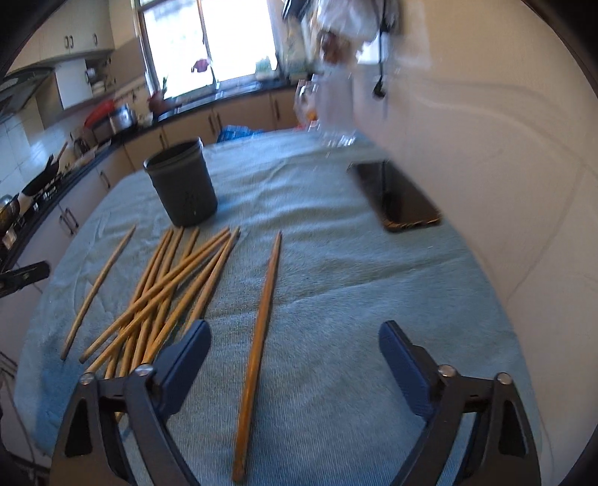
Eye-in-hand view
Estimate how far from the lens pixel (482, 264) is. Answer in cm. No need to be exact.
It's roughly 31 cm from the lens.
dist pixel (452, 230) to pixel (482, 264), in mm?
182 mm or so.
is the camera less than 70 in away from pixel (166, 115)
Yes
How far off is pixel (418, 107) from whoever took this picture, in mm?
Roughly 381 mm.
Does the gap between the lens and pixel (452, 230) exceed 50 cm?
No
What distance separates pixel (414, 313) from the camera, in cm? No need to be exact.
Around 17 cm.
